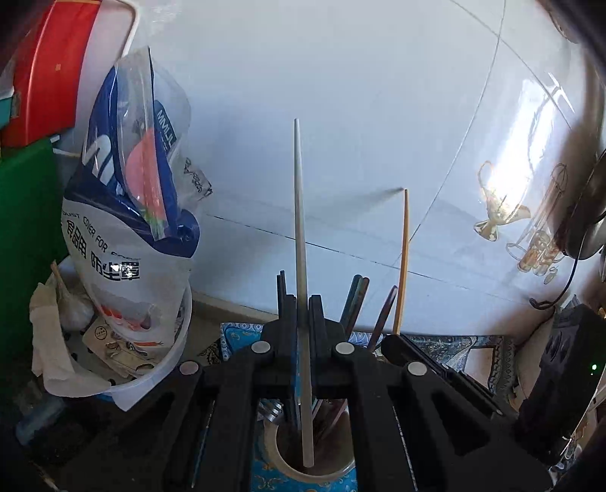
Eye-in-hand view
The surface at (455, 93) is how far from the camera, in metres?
The depth is 0.139 metres.

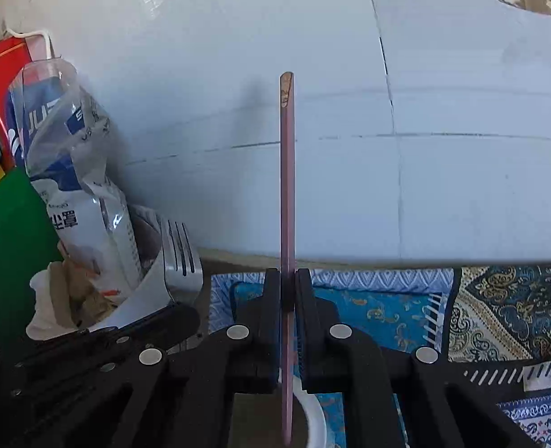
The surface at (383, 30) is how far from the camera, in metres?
The depth is 0.114 metres.

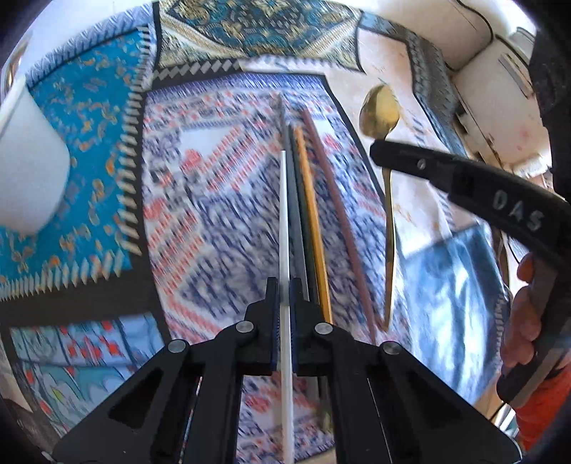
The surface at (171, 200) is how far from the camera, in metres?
The depth is 0.122 metres.

